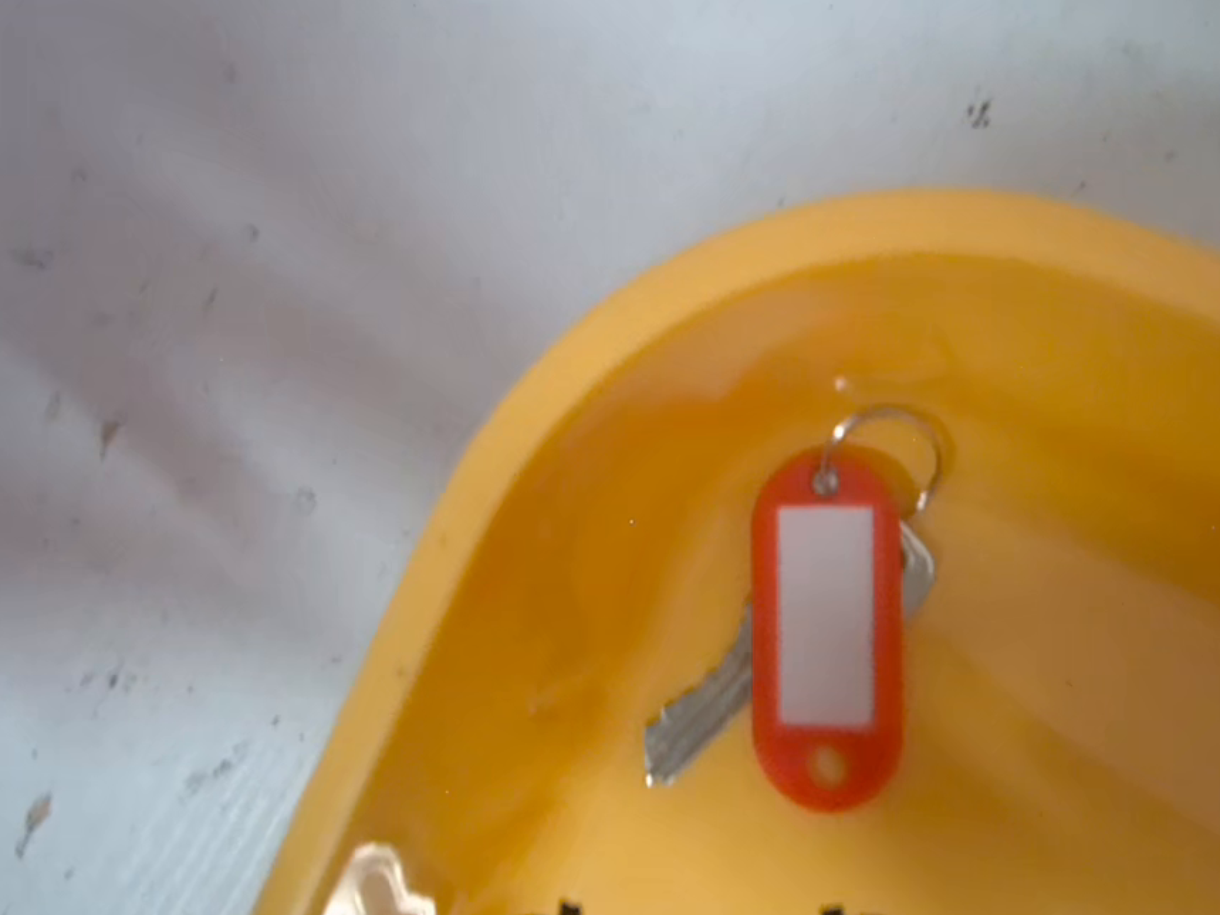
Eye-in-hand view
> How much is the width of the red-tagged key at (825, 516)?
2.1 centimetres
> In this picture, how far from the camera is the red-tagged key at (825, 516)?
13.9 centimetres
